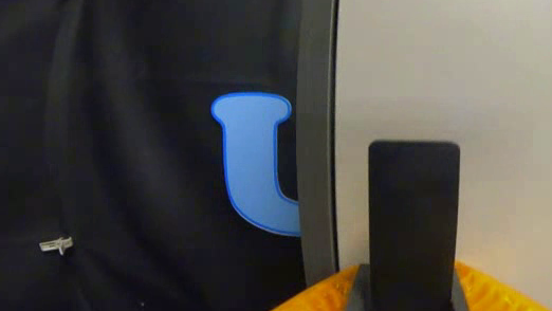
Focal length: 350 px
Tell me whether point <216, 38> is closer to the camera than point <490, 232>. no
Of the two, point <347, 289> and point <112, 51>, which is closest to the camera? point <347, 289>
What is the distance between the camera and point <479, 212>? 0.120 m
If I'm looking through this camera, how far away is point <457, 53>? 0.123 m
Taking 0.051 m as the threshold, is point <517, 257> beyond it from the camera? yes
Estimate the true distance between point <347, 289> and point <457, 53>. 0.118 m
